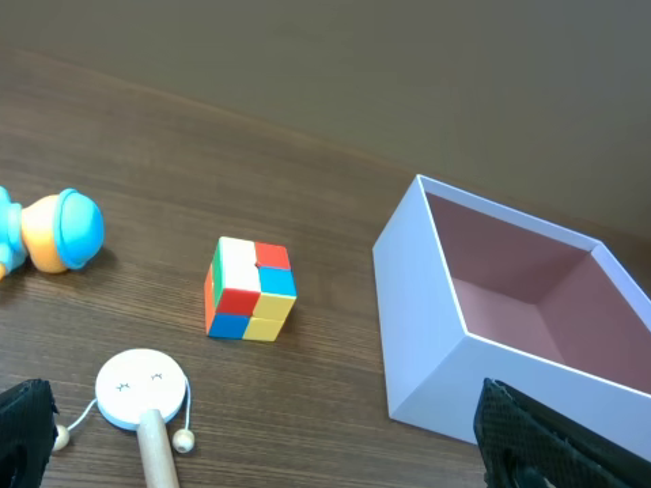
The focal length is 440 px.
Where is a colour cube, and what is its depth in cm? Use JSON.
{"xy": [249, 291], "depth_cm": 28.0}
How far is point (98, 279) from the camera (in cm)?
31.3
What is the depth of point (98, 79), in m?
0.56
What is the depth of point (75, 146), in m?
0.43
